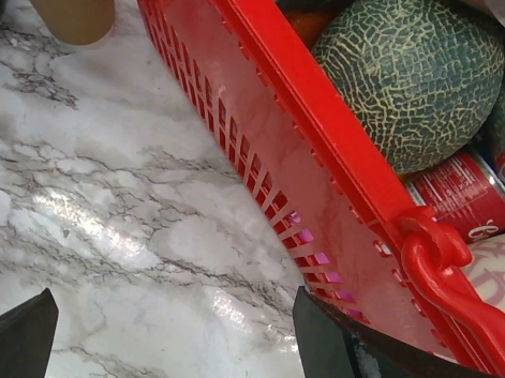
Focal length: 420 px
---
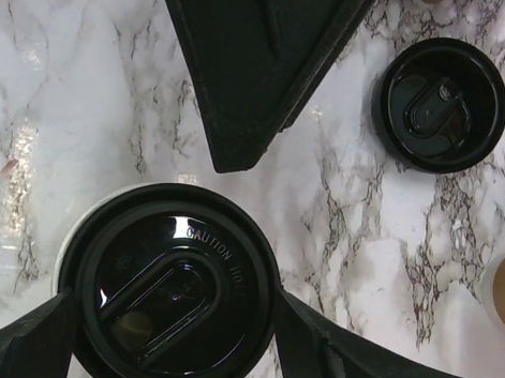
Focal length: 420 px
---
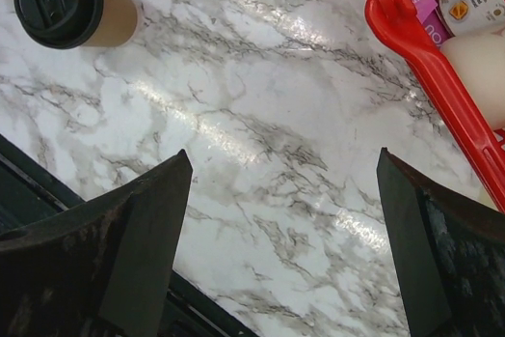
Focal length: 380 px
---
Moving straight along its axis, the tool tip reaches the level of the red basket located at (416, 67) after 34 mm.
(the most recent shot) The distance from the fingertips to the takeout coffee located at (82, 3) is 298 mm.
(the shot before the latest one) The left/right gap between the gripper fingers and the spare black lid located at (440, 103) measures 184 mm right.
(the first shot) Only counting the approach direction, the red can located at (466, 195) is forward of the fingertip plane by 127 mm.
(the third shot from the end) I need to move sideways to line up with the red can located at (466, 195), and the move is 194 mm right.
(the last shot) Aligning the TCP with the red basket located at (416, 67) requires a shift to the right.
